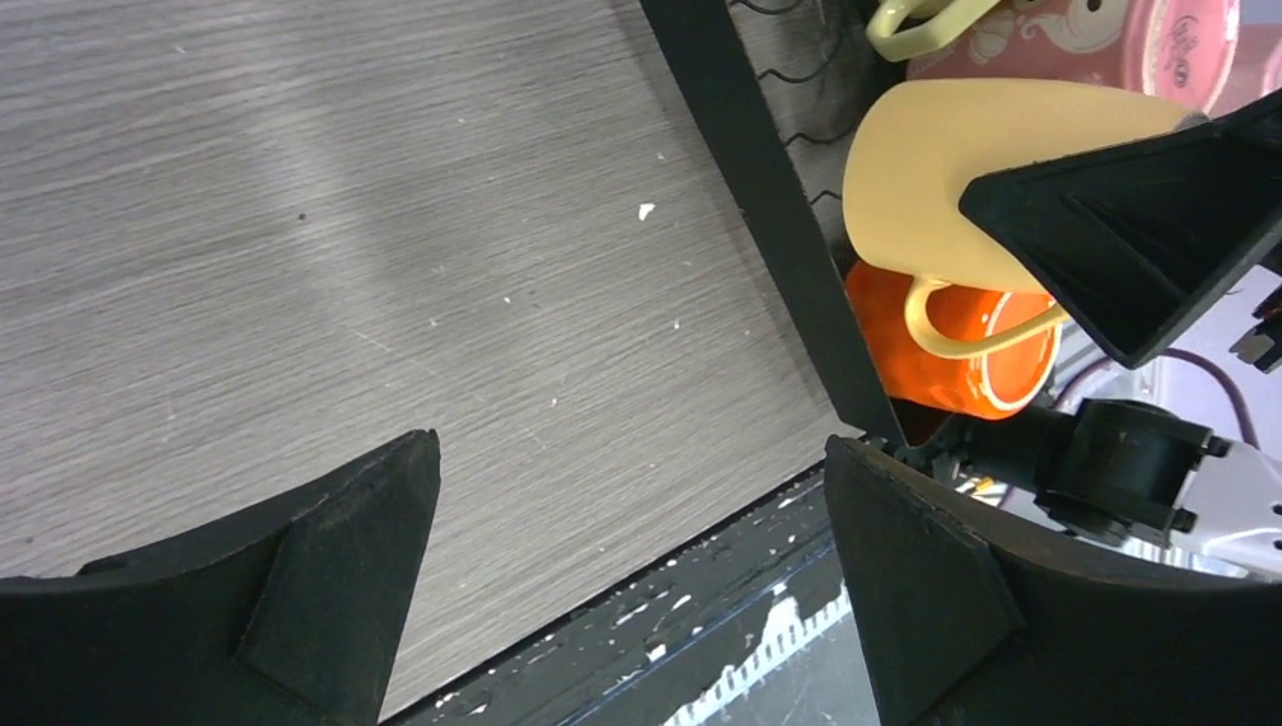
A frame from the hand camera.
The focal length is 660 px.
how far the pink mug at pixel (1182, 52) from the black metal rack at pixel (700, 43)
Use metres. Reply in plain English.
Roughly 0.218 metres.
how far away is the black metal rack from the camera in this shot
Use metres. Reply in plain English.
Approximately 0.263 metres.
